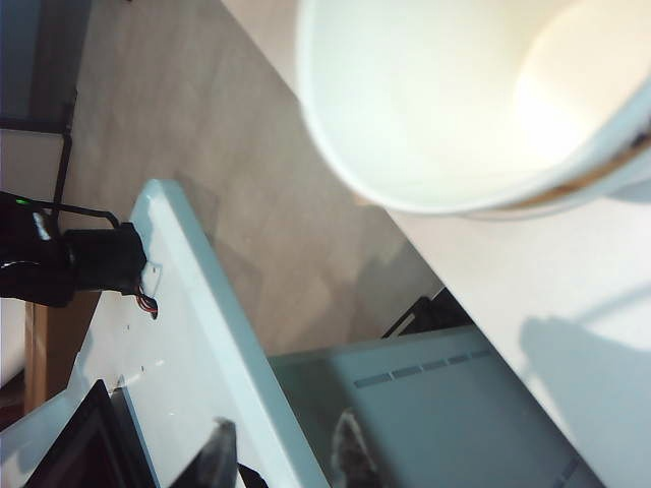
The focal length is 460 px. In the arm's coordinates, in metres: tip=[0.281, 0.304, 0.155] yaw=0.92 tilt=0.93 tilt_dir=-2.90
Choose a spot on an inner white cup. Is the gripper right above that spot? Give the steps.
Inner white cup: pixel (530, 107)
Where the gripper would land: (537, 340)
Error right in the picture ≈ -0.004 m
Error up in the picture ≈ 0.089 m
Picture right, in the arm's axes = (cos(yaw), sin(yaw)) = (cos(0.92), sin(0.92)) = (0.606, 0.796)
Picture up, in the arm's axes = (-sin(yaw), cos(yaw)) = (-0.796, 0.606)
Move = error right · picture right + error up · picture up = -0.004 · (0.606, 0.796) + 0.089 · (-0.796, 0.606) = (-0.073, 0.051) m
New position = tip + move = (0.281, 0.304) + (-0.073, 0.051) = (0.208, 0.355) m
Distance to move = √((-0.073)² + 0.051²) = 0.089 m
Lined up (within 0.02 m)? 0.089 ≥ 0.02, so no
